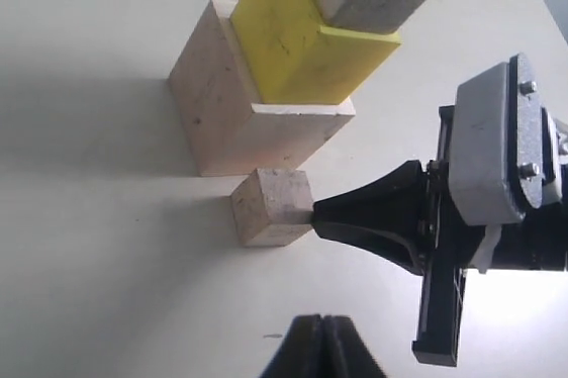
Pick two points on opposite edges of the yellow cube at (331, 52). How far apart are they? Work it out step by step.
Real size ≈ 8.3 cm
Edge pixels: (244, 52), (391, 52)
Size in pixels = 391 - 244 = 147 px
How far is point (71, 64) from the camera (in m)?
0.311
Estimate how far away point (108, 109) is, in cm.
31.3
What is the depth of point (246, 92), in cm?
27.7
